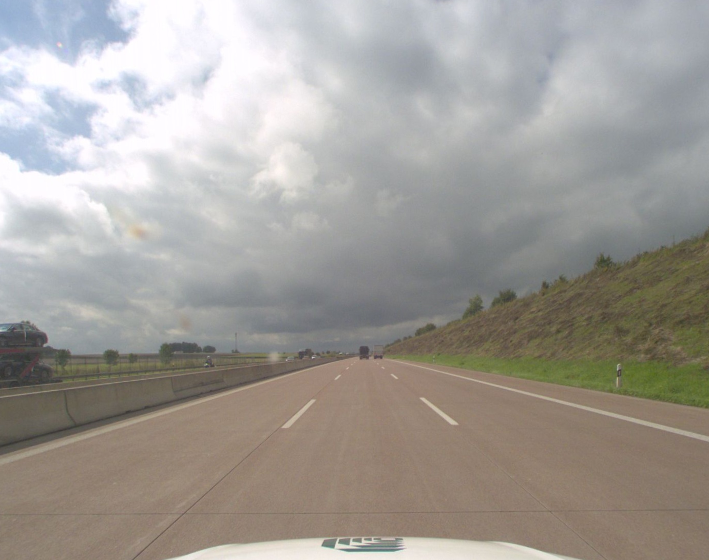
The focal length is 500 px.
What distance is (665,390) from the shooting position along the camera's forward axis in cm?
1742

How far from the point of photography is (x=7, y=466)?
22.1ft

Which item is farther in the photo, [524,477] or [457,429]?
[457,429]

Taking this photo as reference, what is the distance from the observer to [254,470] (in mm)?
6186

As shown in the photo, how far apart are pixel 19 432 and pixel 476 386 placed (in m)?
16.5

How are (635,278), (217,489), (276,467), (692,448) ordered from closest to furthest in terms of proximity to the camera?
1. (217,489)
2. (276,467)
3. (692,448)
4. (635,278)

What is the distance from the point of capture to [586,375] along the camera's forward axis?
24.7 metres

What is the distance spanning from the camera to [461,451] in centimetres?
726

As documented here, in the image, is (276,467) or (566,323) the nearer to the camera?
(276,467)

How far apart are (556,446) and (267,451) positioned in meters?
4.51

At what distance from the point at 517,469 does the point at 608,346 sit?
90.0 feet

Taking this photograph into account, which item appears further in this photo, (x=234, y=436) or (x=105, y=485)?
(x=234, y=436)

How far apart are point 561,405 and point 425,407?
3.76 m

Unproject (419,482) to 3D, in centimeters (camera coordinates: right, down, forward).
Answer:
(76, 235, 556)

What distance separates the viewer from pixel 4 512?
4583 millimetres

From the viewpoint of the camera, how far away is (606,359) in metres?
27.9

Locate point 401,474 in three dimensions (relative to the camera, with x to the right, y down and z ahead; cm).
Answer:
(59, 240, 596)

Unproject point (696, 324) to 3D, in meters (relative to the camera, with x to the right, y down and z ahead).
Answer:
(16.51, 2.18, 23.95)

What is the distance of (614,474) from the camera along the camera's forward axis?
5.76 m

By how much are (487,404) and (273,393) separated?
27.2ft

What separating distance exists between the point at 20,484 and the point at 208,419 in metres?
5.58

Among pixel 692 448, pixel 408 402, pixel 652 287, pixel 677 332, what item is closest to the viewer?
pixel 692 448

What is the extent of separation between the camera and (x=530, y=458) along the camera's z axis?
664 cm
